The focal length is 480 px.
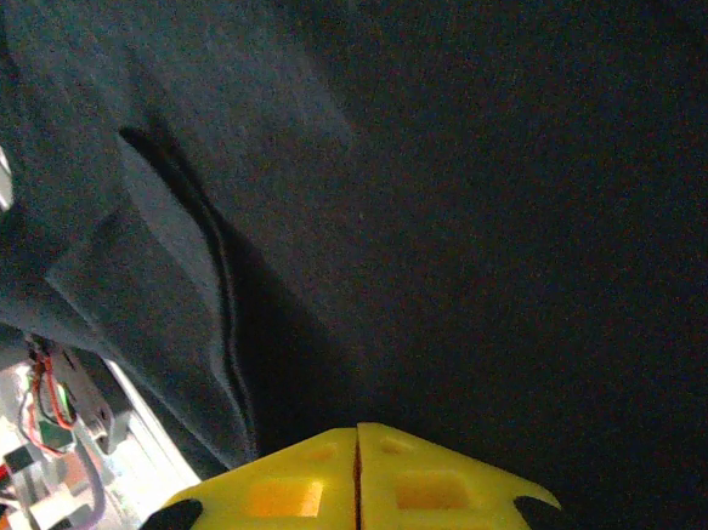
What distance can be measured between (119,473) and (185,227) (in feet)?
0.881

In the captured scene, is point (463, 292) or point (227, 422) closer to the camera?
point (463, 292)

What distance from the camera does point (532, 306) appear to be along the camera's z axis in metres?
0.067

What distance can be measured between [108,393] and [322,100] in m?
0.220

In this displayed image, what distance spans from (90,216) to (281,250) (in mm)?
86

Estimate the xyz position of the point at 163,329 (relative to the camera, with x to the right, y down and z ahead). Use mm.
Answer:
(-52, 18, 129)

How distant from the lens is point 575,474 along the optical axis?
73mm

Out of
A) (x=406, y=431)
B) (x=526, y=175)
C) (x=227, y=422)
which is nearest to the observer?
(x=526, y=175)

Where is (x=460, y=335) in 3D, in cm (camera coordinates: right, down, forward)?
(1.7, 1.1, 7.7)

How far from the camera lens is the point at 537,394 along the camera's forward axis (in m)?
0.072

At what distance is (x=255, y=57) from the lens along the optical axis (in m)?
0.080

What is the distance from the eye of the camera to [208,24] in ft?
0.279

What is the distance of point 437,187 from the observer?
0.070 m

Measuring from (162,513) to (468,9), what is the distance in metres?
0.074

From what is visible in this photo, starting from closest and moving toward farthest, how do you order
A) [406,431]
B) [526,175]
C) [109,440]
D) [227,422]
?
1. [526,175]
2. [406,431]
3. [227,422]
4. [109,440]

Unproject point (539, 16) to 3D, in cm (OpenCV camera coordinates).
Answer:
(2.1, -2.8, 5.3)

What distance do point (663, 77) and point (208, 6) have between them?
72mm

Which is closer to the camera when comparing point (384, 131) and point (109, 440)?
point (384, 131)

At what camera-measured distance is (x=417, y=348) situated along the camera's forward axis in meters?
0.084

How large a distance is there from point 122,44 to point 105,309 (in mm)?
72

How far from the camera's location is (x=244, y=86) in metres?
0.085

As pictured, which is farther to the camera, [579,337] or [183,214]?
[183,214]

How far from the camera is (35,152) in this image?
161mm
